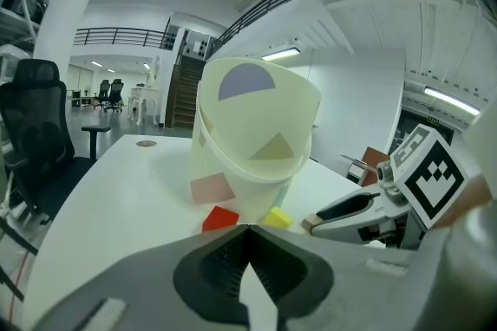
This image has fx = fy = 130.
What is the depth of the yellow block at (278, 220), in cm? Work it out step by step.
Actual span ≈ 3.0 cm
Opposite edges: (268, 213), (289, 227)
Span in pixels = √((289 − 268)² + (227 − 213)²) = 25 px
Depth = focal length × actual span ÷ span in pixels = 130 × 3.0 ÷ 25 = 15.6 cm
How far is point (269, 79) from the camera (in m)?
0.103
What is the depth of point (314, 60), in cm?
223.1
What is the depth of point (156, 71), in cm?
227.7
